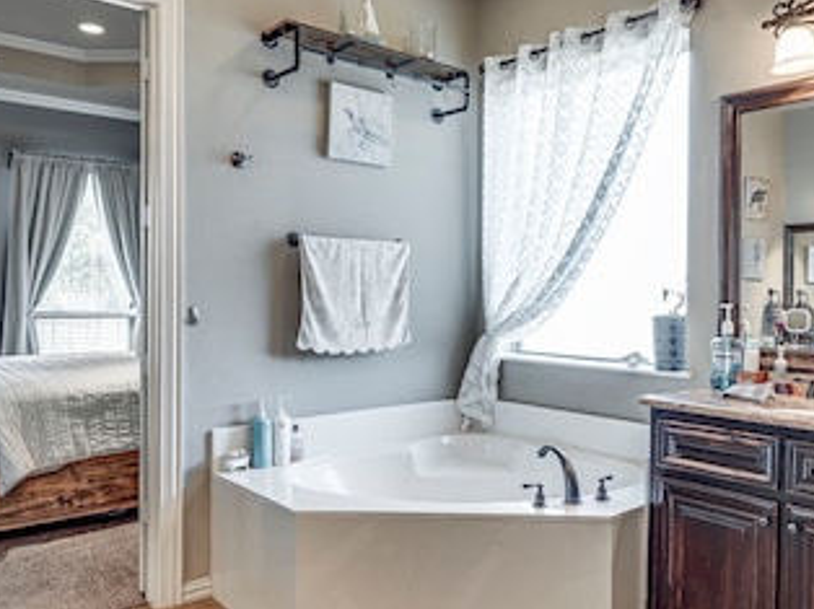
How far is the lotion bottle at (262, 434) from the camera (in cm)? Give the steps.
Edges: (261, 401), (261, 469)
Physical span ≈ 26.8 cm
Apparent span = 469 − 401 = 68 px
Focal length ≈ 750 px
Distance from the camera = focal length × physical span ÷ apparent span = 750 × 26.8 ÷ 68 = 295.6 cm
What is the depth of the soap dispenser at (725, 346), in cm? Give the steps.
Edges: (727, 302), (725, 391)
Physical span ≈ 32.0 cm
Apparent span = √((727 − 725)² + (391 − 302)²) = 89 px
Distance from the camera = focal length × physical span ÷ apparent span = 750 × 32.0 ÷ 89 = 269.7 cm
